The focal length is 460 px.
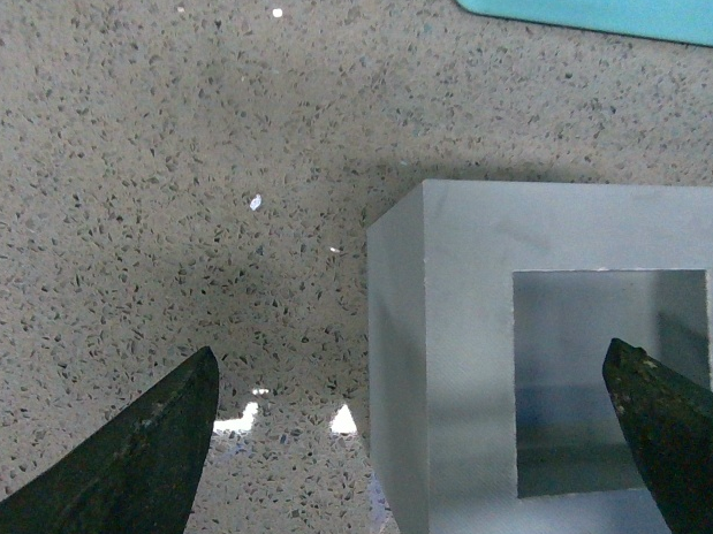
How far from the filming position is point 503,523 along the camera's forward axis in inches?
3.74

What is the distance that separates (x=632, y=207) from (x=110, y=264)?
16.0 centimetres

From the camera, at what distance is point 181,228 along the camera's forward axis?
164 mm

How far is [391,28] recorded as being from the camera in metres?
0.181

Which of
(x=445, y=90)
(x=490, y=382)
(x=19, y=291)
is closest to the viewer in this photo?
(x=490, y=382)

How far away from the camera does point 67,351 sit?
15.7cm

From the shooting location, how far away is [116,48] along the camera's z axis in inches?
6.54

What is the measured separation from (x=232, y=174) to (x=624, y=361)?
0.447 feet

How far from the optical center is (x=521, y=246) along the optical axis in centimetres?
9.9

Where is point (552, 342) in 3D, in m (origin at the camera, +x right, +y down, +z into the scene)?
(0.050, 0.019, 0.116)

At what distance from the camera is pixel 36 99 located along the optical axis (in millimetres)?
161

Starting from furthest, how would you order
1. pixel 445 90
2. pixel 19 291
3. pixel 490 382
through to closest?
pixel 445 90, pixel 19 291, pixel 490 382

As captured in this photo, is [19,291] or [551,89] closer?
[19,291]

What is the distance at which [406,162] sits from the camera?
0.581 ft

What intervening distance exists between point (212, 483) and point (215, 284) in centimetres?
7.0

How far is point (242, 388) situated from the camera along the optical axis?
16.3 cm

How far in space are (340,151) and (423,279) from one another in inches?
3.61

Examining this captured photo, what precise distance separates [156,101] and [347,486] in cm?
15.6

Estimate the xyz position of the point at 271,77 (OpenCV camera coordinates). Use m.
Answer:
(-0.032, -0.071, 0.173)

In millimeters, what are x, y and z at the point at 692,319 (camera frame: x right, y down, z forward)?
(82, 13, 110)

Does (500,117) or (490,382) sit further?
(500,117)

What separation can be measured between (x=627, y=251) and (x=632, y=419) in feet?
0.121

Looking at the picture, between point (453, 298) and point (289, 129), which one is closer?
point (453, 298)
